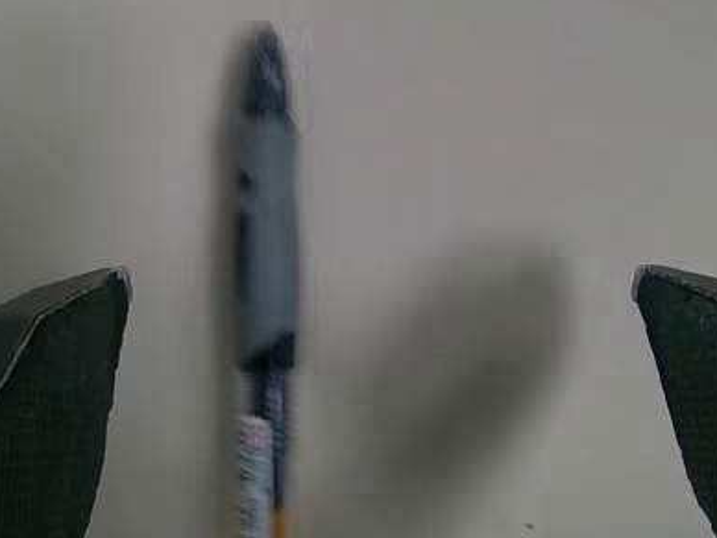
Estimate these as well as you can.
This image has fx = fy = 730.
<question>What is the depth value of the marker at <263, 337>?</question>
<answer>11.6 centimetres</answer>
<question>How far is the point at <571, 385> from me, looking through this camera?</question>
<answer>11.7 centimetres</answer>
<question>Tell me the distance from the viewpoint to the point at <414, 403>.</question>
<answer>12.0 centimetres</answer>
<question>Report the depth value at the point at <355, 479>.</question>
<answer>12.1 centimetres</answer>
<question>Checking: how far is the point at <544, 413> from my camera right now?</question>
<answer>11.8 centimetres</answer>
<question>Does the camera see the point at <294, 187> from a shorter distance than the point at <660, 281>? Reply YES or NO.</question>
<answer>NO</answer>
